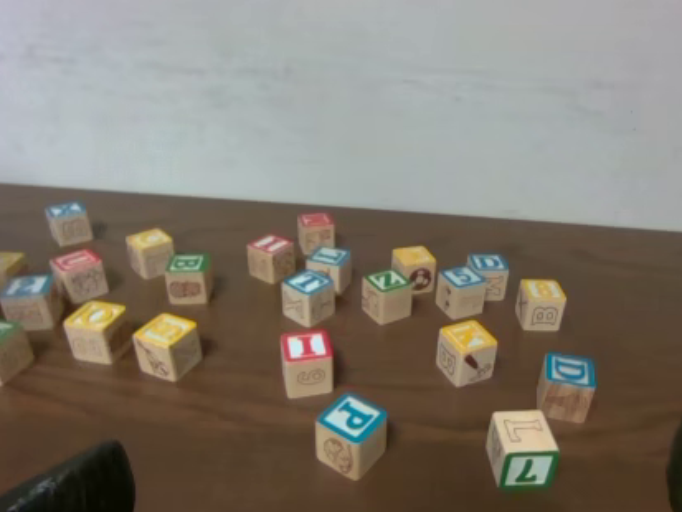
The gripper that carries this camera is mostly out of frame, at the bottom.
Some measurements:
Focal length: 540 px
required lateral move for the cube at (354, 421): left
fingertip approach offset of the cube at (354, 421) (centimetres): 16.4
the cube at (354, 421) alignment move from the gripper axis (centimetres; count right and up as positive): (-2.5, -11.3)
